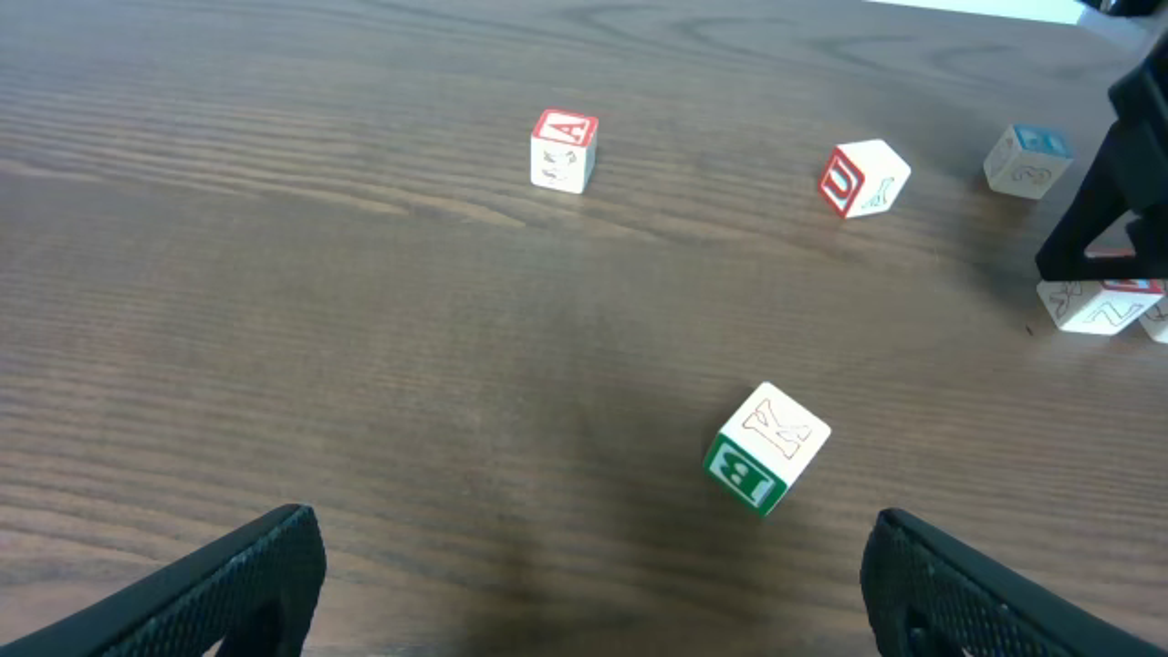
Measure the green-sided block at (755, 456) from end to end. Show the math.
Physical size ≈ 4.0 cm
Edges: (730, 489), (797, 403)
Size in pixels = sqrt((797 - 730)^2 + (489 - 403)^2) = 109 px
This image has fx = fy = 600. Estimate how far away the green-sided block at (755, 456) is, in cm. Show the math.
Depth = focal length * physical size / size in pixels = 600 * 4.0 / 109 = 22.0 cm
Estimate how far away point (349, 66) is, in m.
0.391
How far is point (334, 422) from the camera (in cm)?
23.0
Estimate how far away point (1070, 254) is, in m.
0.261
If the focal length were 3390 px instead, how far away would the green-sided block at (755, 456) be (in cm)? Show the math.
Depth = focal length * physical size / size in pixels = 3390 * 4.0 / 109 = 124.4 cm
